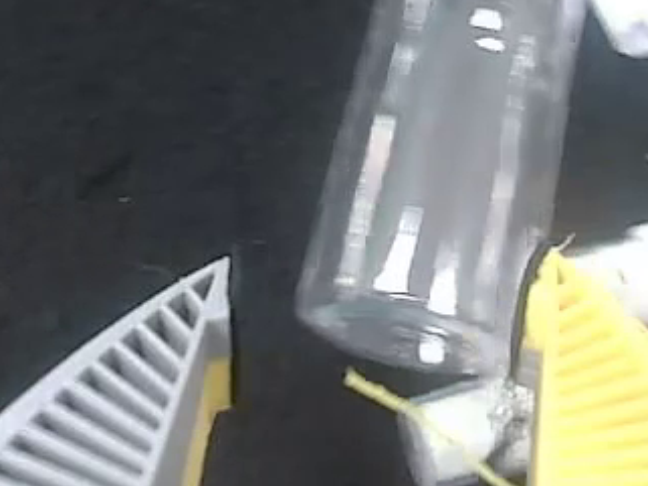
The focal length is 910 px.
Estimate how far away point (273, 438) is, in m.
0.18
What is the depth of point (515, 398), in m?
0.18
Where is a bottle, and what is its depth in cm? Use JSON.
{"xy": [449, 150], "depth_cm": 18.1}
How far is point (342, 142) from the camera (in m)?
0.20
